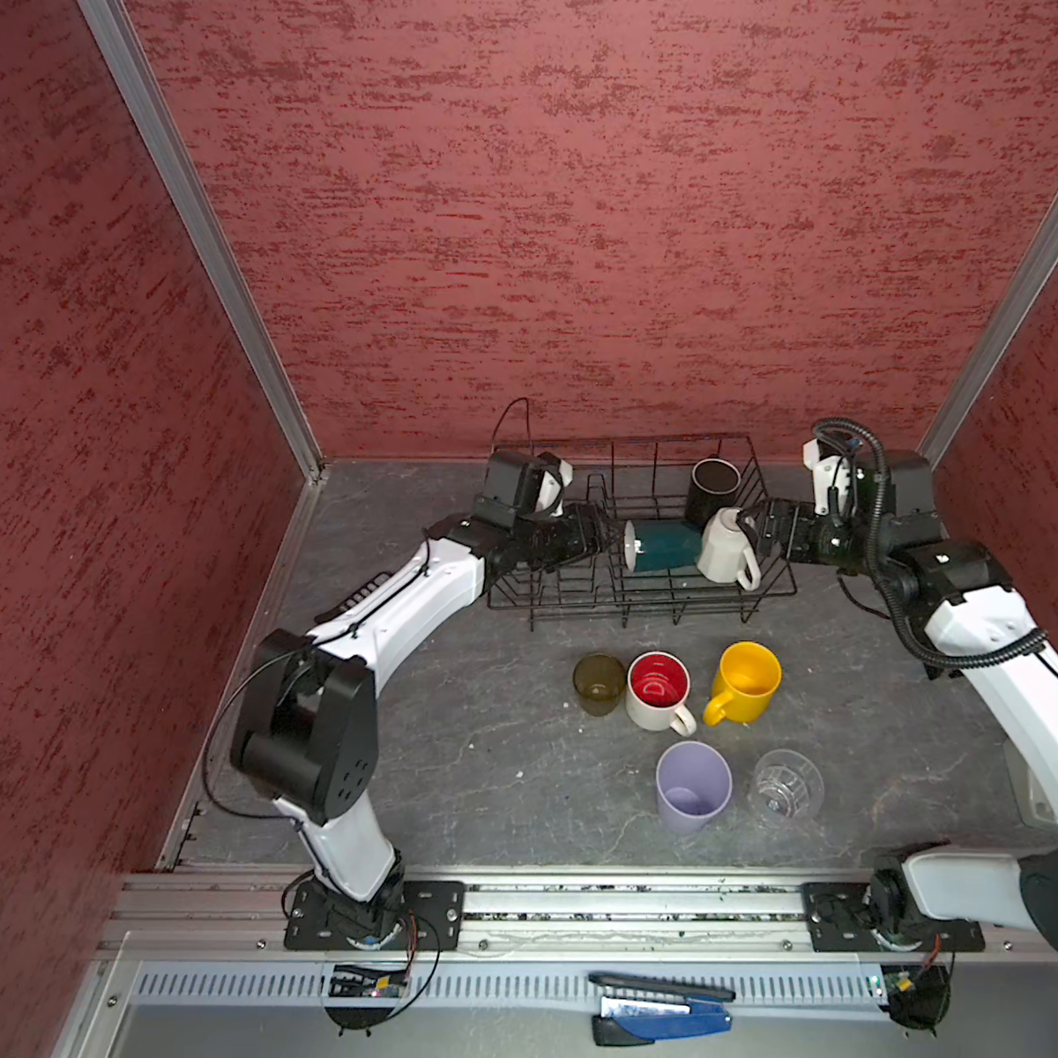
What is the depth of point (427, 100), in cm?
78.6
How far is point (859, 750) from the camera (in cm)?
89.2
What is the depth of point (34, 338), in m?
0.644
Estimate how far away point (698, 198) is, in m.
0.880
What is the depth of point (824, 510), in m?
0.699
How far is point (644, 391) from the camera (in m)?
1.136
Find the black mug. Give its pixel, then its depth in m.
(710, 478), 1.053 m
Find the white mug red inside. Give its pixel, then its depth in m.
(658, 685), 0.935 m
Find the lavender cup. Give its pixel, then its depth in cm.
(695, 781), 77.5 cm
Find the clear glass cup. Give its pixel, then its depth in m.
(786, 786), 0.849 m
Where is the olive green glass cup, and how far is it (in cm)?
(597, 678), 87.8 cm
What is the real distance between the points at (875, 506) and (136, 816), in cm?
93.4
